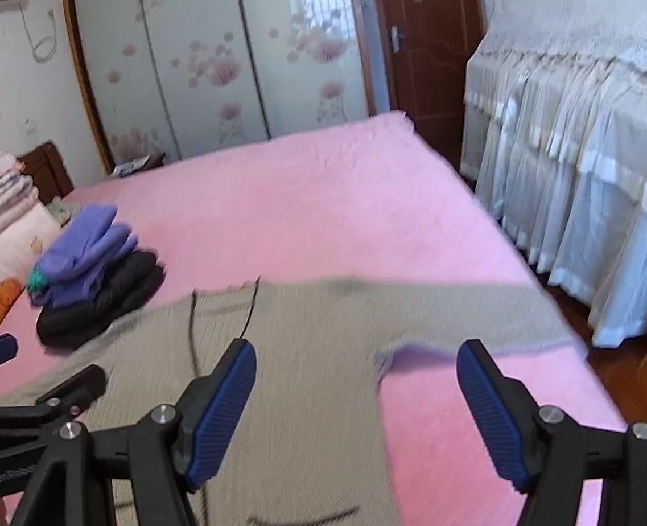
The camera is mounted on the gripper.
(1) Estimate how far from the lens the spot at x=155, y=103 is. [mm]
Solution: ~2111 millimetres
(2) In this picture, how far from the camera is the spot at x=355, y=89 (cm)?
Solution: ~207.9 centimetres
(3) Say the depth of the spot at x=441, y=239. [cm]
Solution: ~66.4 centimetres
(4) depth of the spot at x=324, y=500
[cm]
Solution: ~32.4 centimetres
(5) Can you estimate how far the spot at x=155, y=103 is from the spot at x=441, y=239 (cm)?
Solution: ~233.1 centimetres
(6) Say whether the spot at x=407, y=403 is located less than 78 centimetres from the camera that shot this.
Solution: yes
